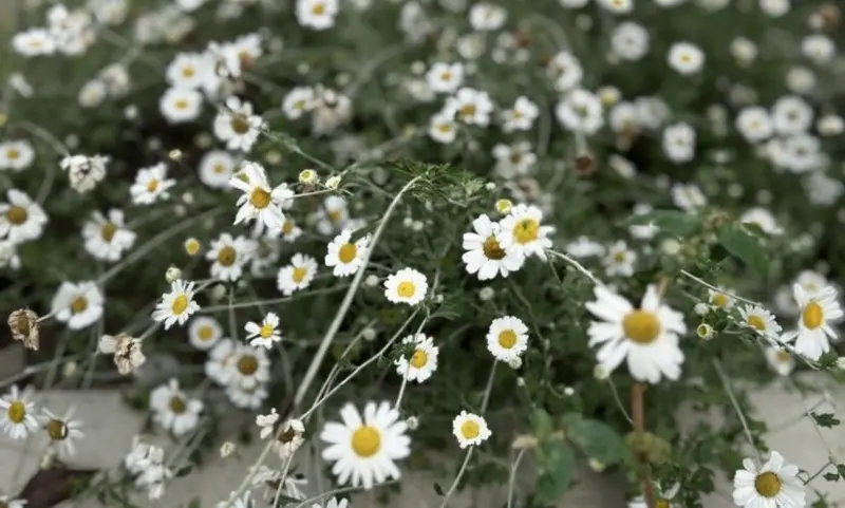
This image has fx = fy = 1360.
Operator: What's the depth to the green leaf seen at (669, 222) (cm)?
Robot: 42
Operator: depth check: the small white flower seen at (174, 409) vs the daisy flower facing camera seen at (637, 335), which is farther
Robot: small white flower
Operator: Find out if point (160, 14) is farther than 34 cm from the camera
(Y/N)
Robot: Y
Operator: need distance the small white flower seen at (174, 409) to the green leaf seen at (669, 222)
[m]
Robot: 0.17
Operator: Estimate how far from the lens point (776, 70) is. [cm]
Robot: 58
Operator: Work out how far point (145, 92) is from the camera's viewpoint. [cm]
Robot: 55
